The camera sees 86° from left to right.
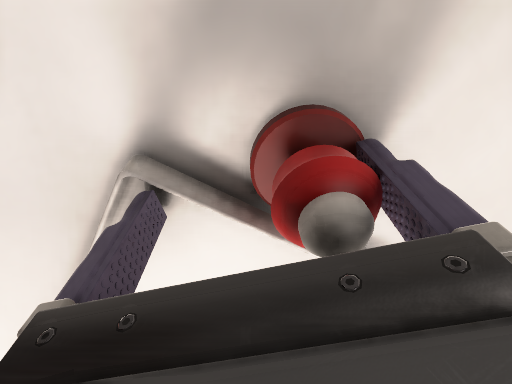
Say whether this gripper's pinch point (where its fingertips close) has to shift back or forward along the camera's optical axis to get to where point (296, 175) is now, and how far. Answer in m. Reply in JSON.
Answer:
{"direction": "back", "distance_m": 0.045}

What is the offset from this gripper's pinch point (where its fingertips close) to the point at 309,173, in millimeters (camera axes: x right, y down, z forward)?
(21, -1, -47)

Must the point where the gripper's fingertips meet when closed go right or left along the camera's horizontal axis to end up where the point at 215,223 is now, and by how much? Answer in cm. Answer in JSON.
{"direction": "left", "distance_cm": 2.5}

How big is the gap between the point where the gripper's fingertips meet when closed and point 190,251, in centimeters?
7.1

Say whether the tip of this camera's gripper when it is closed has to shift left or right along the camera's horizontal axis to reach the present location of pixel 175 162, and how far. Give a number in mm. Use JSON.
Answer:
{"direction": "left", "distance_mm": 44}

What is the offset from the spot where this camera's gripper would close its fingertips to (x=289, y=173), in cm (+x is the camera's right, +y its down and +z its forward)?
(1.4, -0.2, -4.3)

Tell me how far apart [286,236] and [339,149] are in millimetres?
44

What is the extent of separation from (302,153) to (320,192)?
0.023m

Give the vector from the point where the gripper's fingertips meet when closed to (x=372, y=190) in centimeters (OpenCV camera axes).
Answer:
(4.6, 0.5, -4.5)

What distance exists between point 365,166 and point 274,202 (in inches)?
1.52

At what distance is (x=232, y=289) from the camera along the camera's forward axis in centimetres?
6.3

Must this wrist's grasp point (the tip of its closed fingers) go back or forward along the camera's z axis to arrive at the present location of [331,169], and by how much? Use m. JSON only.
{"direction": "back", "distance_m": 0.049}

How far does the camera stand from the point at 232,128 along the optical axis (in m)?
0.146

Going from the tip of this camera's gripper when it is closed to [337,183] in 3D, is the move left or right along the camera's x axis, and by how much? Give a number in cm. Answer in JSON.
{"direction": "right", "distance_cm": 3.1}

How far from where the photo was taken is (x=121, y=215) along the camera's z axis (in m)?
0.169

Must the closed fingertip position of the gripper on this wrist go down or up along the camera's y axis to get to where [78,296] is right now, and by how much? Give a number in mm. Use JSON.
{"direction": "down", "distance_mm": 41}

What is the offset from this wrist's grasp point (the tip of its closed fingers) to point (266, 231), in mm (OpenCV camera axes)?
(7, 28, 4)

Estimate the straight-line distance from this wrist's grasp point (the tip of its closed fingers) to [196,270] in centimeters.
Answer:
8.6

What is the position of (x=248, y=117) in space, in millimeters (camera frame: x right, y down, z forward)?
(-4, -39, 143)

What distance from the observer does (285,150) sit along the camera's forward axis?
0.143 meters
